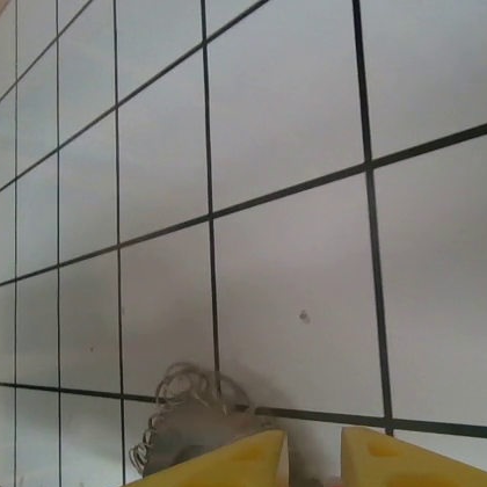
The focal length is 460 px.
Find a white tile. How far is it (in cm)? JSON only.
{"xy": [161, 122], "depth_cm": 28.1}
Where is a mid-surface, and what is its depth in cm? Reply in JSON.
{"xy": [393, 213], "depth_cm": 17.4}
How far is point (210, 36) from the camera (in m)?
0.253
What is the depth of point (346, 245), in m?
0.188
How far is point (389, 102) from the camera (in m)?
0.177
